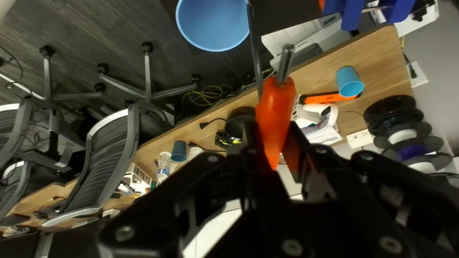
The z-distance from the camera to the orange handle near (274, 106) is 13.8 cm.
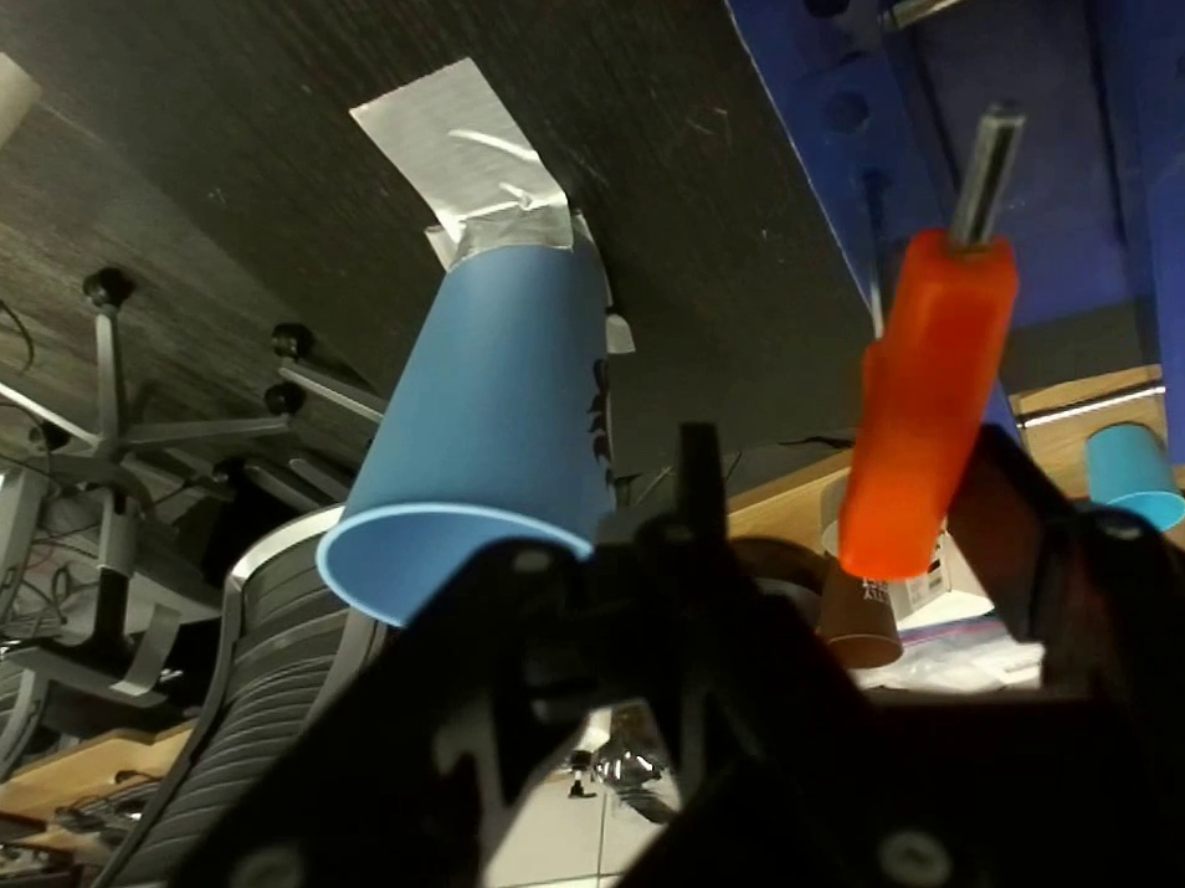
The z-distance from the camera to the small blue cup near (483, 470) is 24.4 cm.
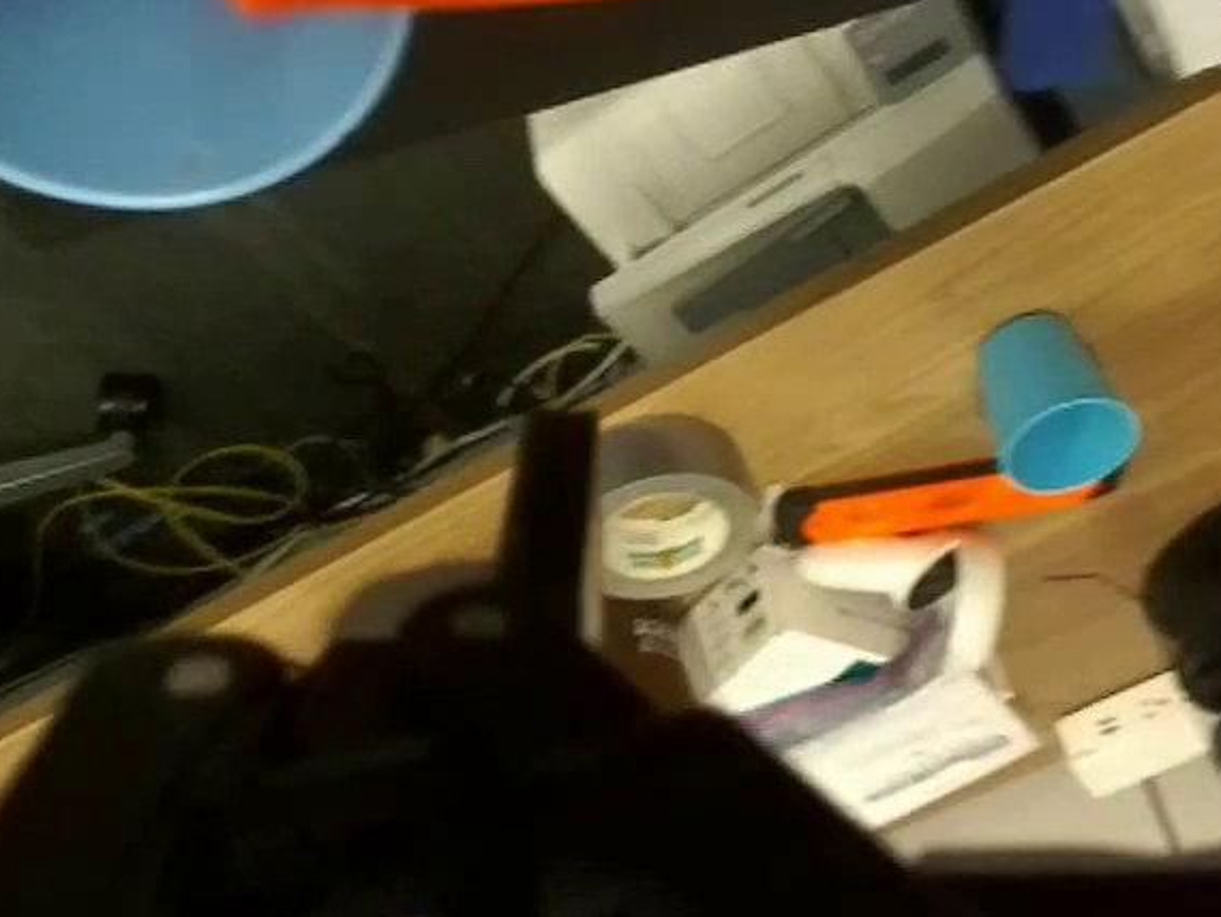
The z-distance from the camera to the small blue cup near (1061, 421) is 84.8 cm.
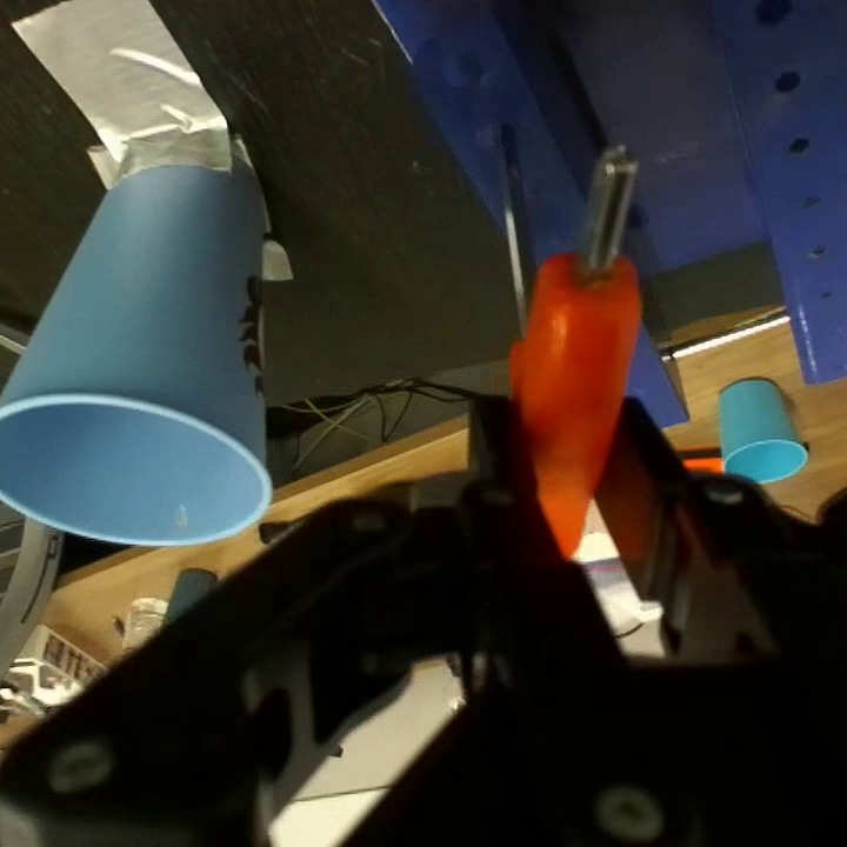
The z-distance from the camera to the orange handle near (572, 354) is 13.8 cm.
